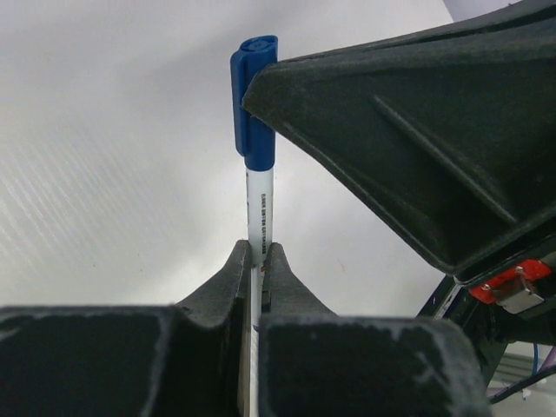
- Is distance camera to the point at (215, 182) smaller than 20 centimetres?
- No
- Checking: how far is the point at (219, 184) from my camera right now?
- Approx. 26.1 centimetres
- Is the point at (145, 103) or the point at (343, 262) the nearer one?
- The point at (145, 103)
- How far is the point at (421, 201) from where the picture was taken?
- Approx. 9.7 centimetres
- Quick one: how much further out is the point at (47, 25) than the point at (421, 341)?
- Approx. 18.9 centimetres
